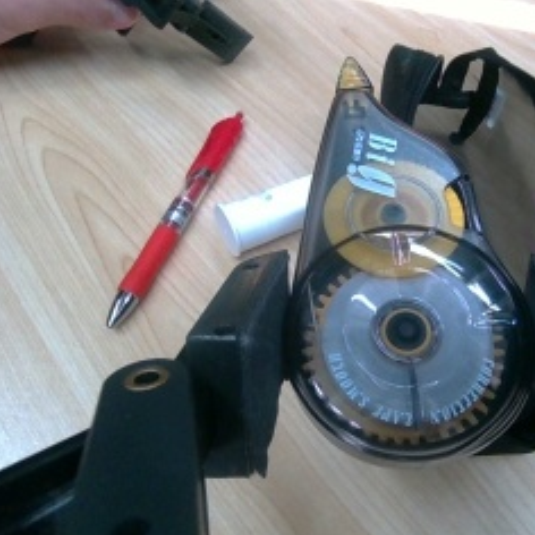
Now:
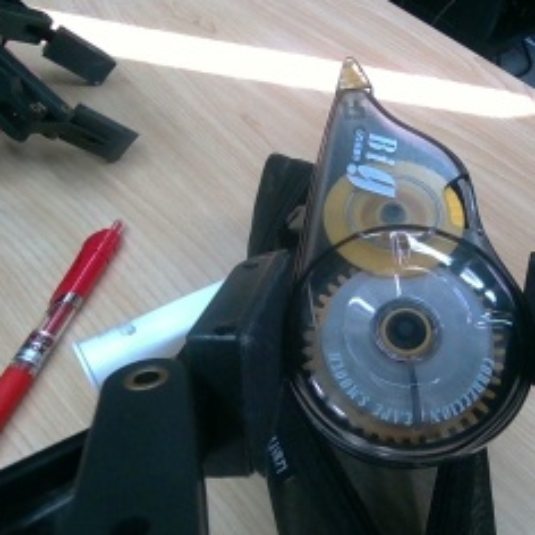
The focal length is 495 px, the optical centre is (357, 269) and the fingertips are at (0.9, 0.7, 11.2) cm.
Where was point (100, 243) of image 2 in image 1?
[225, 130]
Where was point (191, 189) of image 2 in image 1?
[301, 91]
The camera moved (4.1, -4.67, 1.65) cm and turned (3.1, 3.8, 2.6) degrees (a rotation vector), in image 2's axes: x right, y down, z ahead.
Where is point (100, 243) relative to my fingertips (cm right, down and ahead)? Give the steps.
In image 1: (225, 130)
Lens distortion: small
Without the rotation = (225, 130) rotated by (-3.1, -3.8, -2.6) degrees = (186, 163)
Parallax in x = 186 - 100 = 86 px
Pixels from centre = 186 - 357 = -171 px
Depth = (focal length * move right - pixels from centre * move ahead) / parallax = (495 * 4.1 - (-171) * 1.65) / 86 = (2029.5 - (-282.15)) / 86 = 2311.65 / 86 = 26.9 cm
Right of the camera = (x - centre x) * depth / focal length = (100 - 357) * 26.9 / 495 = -14.0 cm
Down from the camera = (y - centre y) * depth / focal length = (243 - 269) * 26.9 / 495 = -1.4 cm
Offset = (right, down, depth) - fingertips = (-14.0, -1.4, 26.9) - (0.9, 0.7, 11.2) = (-14.9, -2.1, 15.7) cm
Between the fingers? no
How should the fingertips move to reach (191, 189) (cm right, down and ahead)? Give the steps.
In image 1: (301, 91)
Lens distortion: small
Without the rotation = (301, 91) rotated by (-3.1, -3.8, -2.6) degrees = (261, 122)
Parallax in x = 261 - 191 = 70 px
Pixels from centre = 261 - 357 = -96 px
Depth = (focal length * move right - pixels from centre * move ahead) / parallax = (495 * 4.1 - (-96) * 1.65) / 70 = (2029.5 - (-158.4)) / 70 = 2187.9 / 70 = 31.3 cm
Right of the camera = (x - centre x) * depth / focal length = (191 - 357) * 31.3 / 495 = -10.5 cm
Down from the camera = (y - centre y) * depth / focal length = (189 - 269) * 31.3 / 495 = -5.1 cm
Offset = (right, down, depth) - fingertips = (-10.5, -5.1, 31.3) - (0.9, 0.7, 11.2) = (-11.4, -5.8, 20.1) cm
Between the fingers? no
